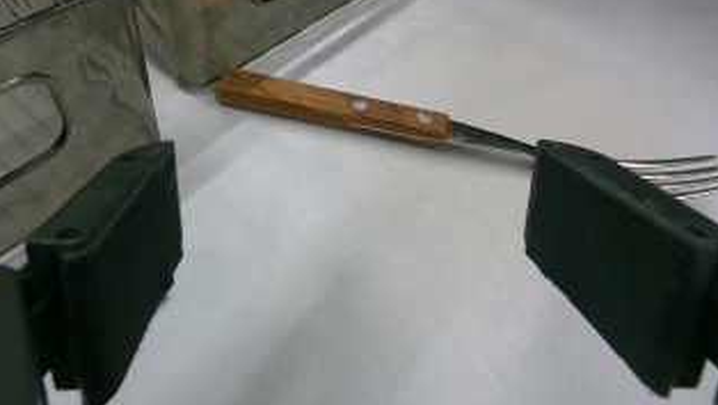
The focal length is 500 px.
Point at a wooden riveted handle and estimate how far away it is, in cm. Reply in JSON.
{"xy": [252, 92], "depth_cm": 20.9}
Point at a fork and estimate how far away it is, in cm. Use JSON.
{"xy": [691, 177], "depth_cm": 21.1}
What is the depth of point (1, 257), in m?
0.16
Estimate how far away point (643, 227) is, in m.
0.07
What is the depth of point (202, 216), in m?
0.18
